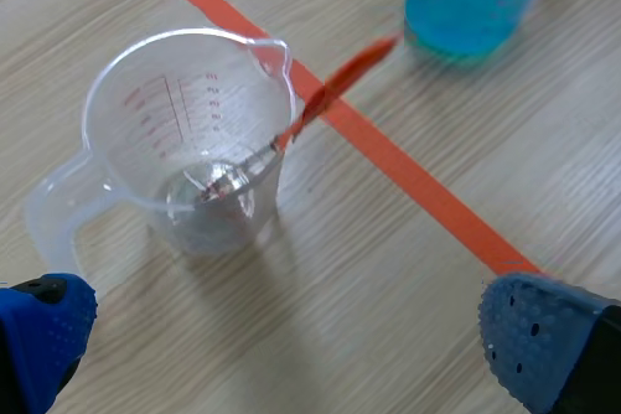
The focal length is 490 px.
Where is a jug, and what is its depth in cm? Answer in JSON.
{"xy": [190, 140], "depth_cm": 28.8}
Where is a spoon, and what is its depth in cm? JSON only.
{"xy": [326, 91], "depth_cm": 31.3}
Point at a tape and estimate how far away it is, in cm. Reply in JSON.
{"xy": [407, 177], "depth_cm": 29.2}
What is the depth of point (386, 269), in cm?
27.1
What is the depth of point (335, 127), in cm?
30.7
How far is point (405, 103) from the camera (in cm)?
31.1
